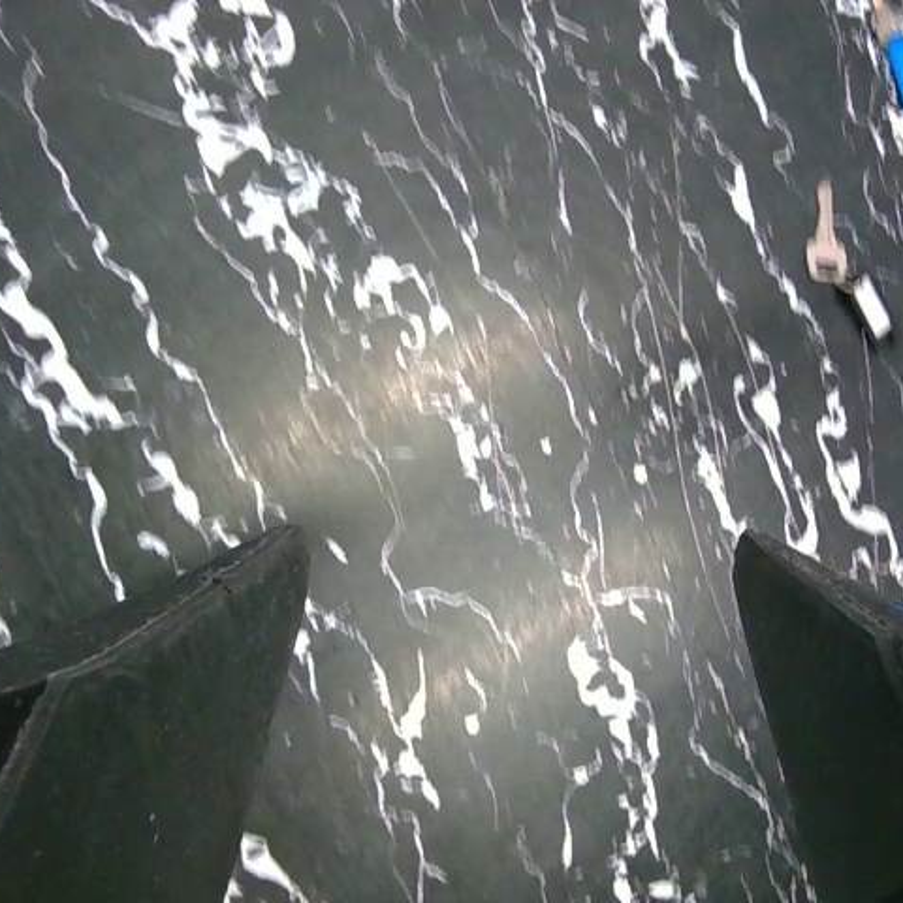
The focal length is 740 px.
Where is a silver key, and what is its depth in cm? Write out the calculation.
Position in the image: (826, 253)
Endpoints: (827, 181), (827, 283)
Span in pixels = 283 − 181 = 102 px
True span ≈ 5.7 cm
Distance = focal length × true span / span in pixels = 740 × 5.7 / 102 = 41.4 cm
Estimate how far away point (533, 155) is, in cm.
34.3
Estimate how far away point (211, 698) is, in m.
0.104
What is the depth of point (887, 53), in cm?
41.5
